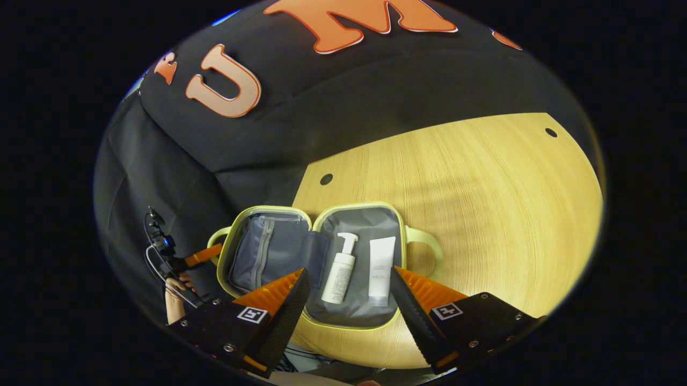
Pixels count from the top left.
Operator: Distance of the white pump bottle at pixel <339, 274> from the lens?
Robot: Looks like 315 mm.
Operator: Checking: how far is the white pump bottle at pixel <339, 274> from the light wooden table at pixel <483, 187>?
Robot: About 388 mm apart.
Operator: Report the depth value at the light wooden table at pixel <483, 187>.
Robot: Roughly 304 mm.
